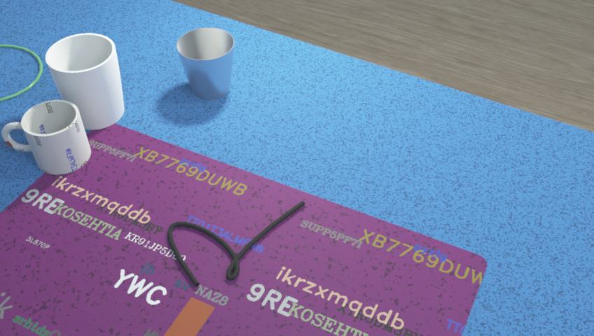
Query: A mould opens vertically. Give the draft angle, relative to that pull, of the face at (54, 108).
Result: 0°
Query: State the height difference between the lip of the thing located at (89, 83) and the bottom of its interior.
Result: 10.6 centimeters
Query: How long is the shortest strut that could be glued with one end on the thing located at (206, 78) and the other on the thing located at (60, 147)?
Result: 17.1 centimeters
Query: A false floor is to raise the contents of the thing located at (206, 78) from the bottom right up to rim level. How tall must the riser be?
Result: 8.3 centimeters
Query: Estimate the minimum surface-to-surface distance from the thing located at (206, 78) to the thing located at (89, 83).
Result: 8.9 centimeters
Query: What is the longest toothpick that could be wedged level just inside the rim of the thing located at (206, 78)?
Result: 8.6 centimeters
